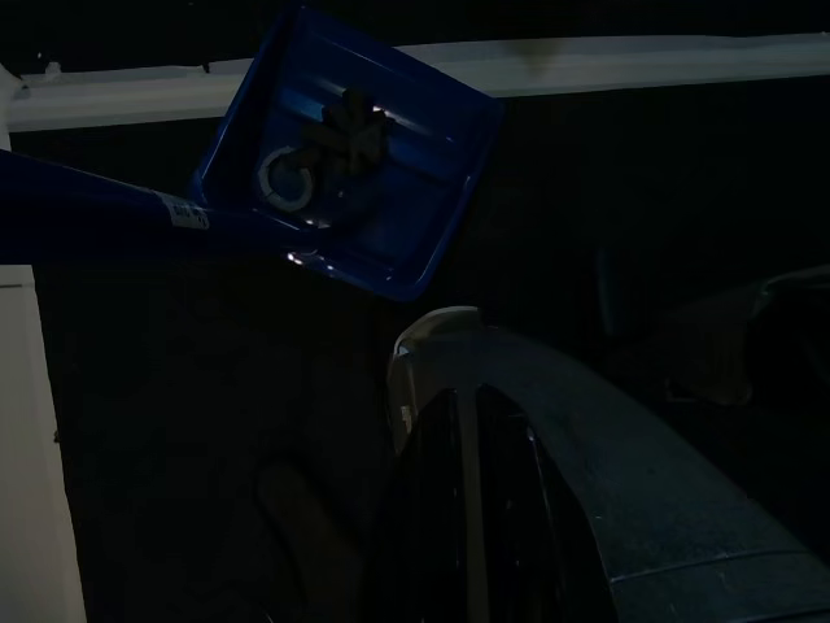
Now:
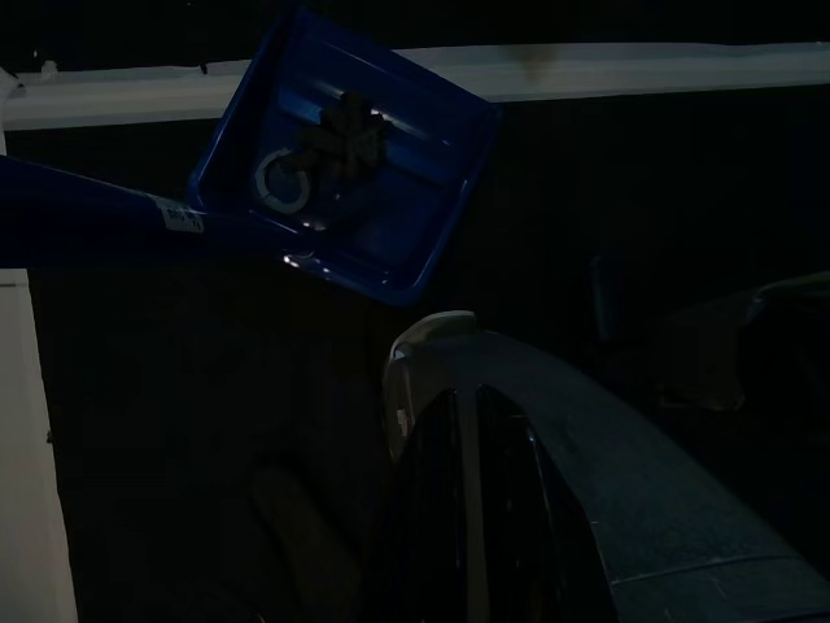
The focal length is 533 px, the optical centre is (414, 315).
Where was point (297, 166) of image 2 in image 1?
[300, 164]
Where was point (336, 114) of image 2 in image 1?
[338, 111]
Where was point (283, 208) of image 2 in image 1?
[286, 206]
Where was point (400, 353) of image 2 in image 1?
[403, 349]
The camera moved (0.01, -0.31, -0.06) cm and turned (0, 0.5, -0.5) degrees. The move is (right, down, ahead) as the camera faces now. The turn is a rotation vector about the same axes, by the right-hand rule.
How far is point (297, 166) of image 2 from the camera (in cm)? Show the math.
Same point in image 1: (300, 164)
Lens distortion: small
With the camera's turn undone = (300, 164) rotated by (0, -0.5, 0.5) degrees = (296, 163)
Parallax in y = 163 - 166 = -3 px, too small to triangulate
Depth by eye ≈ 41.6 cm
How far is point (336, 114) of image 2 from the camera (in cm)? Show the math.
Same point in image 1: (338, 111)
Lens distortion: small
With the camera's turn undone = (338, 111) rotated by (0, -0.5, 0.5) degrees = (335, 110)
Parallax in y = 110 - 114 = -4 px, too small to triangulate
Depth by eye ≈ 39.4 cm
